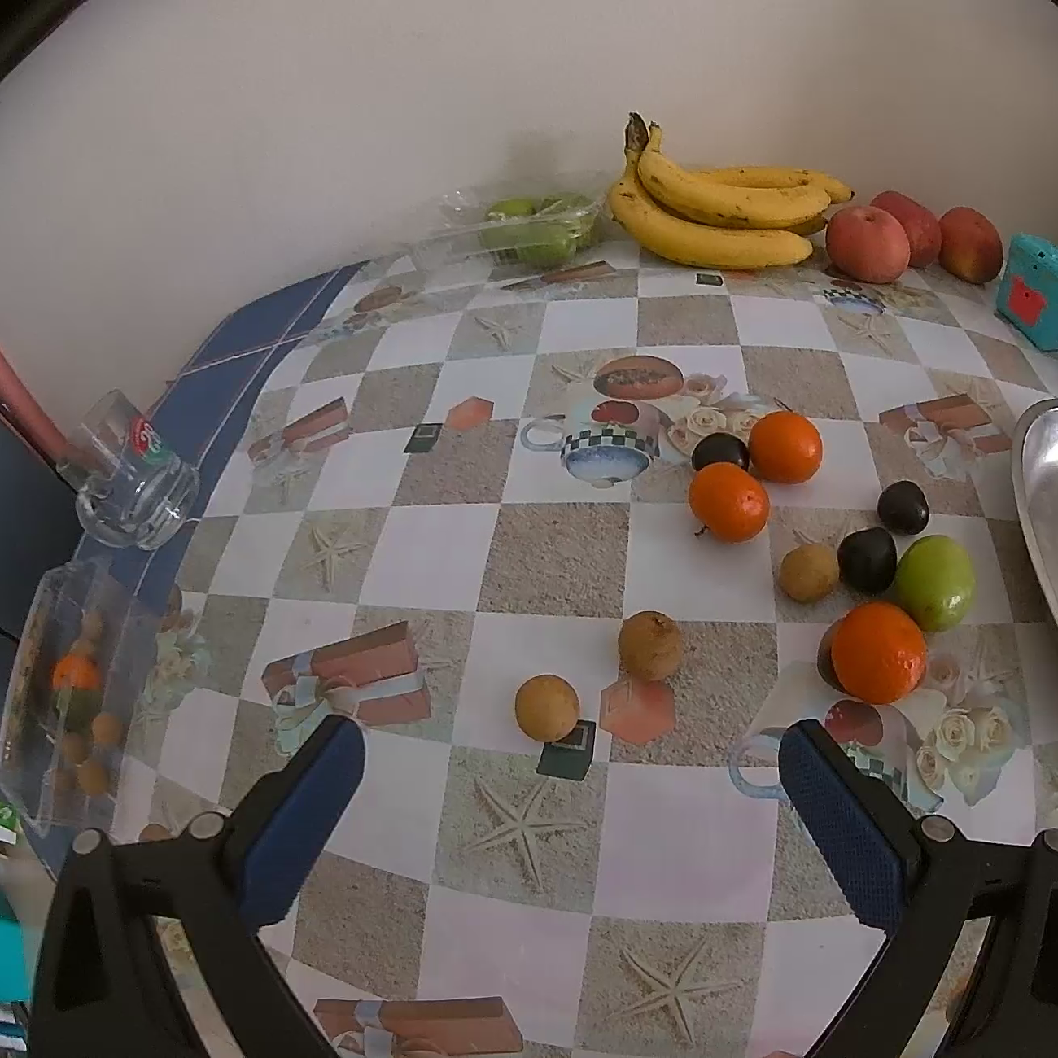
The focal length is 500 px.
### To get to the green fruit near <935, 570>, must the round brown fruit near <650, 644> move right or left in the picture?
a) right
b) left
a

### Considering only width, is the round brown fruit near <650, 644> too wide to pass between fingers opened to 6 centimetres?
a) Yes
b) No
b

